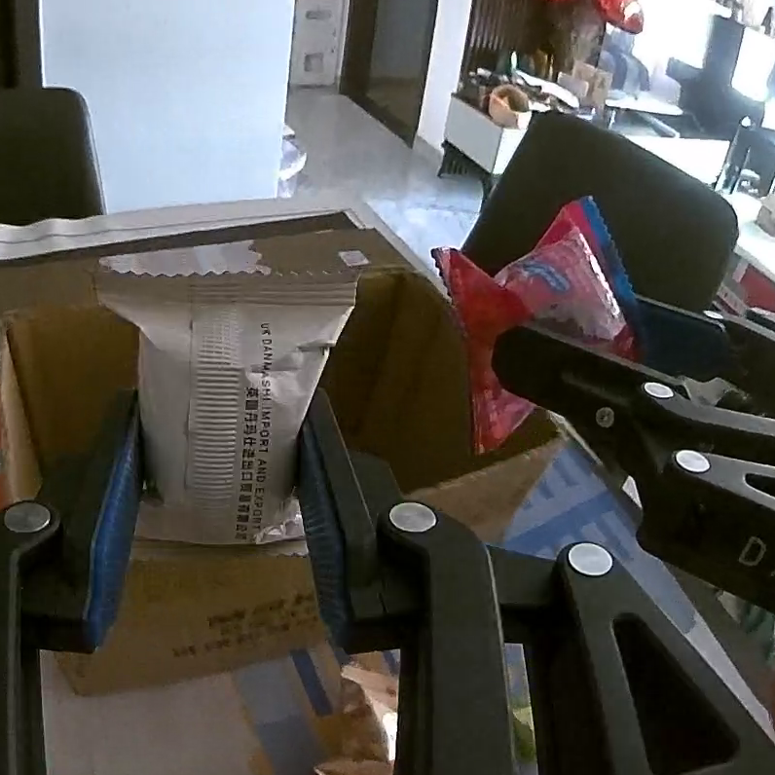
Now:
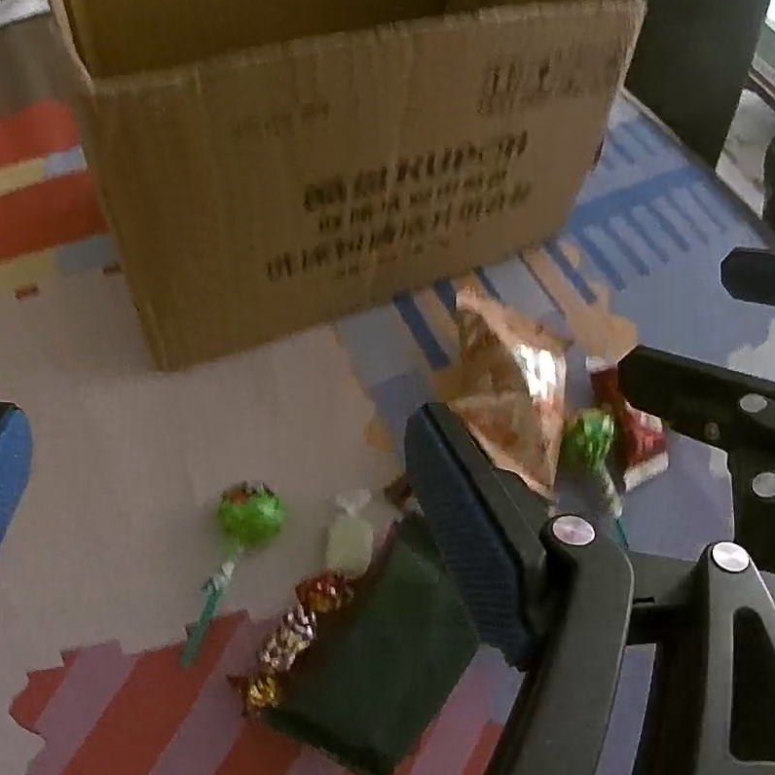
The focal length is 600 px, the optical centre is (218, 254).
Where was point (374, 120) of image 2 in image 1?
[275, 581]
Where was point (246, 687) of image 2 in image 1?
out of view
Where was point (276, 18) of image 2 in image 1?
hidden
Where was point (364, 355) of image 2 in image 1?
[257, 700]
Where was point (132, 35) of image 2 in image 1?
[78, 393]
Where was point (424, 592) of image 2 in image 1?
out of view
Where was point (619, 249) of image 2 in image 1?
hidden
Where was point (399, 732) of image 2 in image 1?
out of view
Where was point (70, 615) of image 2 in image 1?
out of view
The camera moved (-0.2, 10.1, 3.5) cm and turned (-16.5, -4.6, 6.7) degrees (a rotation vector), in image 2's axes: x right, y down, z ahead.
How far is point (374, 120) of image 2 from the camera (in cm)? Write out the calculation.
In image 1: (275, 581)
Lens distortion: too large to triangulate
Depth by eye: about 19.0 cm
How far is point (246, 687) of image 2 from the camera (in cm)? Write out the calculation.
In image 1: out of view, so can't triangulate
Depth by eye: about 17.2 cm
